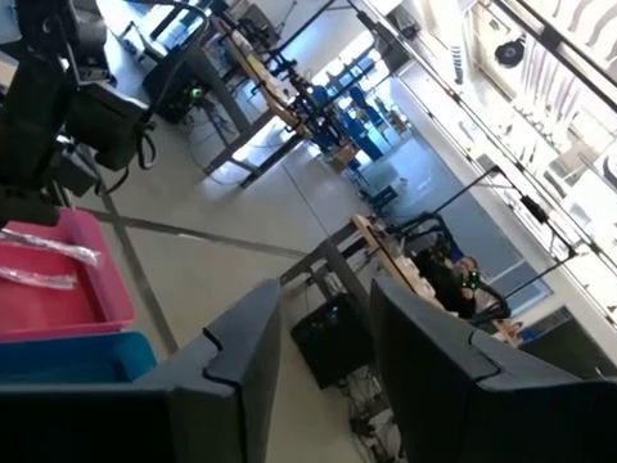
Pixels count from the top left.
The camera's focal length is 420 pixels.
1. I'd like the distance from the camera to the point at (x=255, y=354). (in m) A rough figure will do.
Approximately 0.07 m
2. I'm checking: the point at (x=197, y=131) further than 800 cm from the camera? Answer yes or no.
No
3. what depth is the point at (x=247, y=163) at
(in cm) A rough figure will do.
Approximately 383 cm
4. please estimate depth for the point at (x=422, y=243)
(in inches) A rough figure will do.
Approximately 132 in
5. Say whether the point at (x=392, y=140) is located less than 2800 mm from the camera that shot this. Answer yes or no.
No
